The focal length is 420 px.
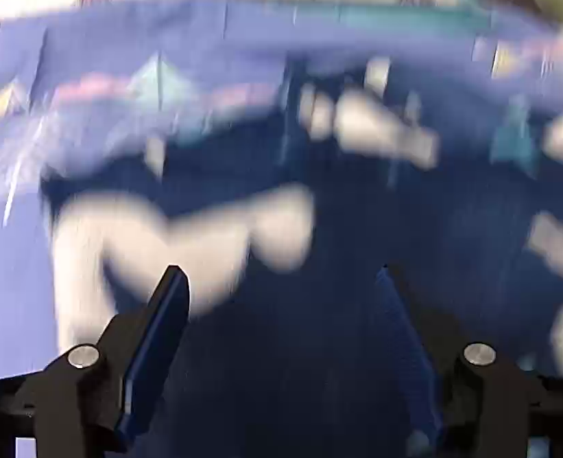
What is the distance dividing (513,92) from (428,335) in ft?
1.239

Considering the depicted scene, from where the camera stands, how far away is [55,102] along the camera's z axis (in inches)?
15.52

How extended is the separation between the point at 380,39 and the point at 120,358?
51.7cm

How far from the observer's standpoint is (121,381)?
0.073 m

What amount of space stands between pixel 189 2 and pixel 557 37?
1.728 feet

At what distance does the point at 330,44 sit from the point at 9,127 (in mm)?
377

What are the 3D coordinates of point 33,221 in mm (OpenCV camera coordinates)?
(-142, 0, 214)

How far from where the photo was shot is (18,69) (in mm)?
405

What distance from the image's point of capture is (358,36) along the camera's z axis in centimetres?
50.1

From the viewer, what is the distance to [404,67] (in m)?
0.321

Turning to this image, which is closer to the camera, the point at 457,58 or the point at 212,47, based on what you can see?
the point at 457,58

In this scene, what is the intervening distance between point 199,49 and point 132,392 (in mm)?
493

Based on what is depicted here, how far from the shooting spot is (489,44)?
44.7cm

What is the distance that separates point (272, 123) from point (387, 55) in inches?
11.40

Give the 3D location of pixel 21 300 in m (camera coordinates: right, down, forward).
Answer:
(-0.129, 0.040, 0.182)

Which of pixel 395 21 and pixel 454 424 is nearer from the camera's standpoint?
pixel 454 424

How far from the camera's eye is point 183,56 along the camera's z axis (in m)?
0.482

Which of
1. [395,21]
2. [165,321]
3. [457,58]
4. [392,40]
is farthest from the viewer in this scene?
[395,21]

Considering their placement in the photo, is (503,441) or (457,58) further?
(457,58)

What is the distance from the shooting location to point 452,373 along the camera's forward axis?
0.075m

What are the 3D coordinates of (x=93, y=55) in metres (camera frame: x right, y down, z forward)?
(-0.225, -0.198, 0.435)

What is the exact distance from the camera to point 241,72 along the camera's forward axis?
0.473 metres

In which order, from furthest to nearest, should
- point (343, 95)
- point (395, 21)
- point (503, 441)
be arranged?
point (395, 21)
point (343, 95)
point (503, 441)
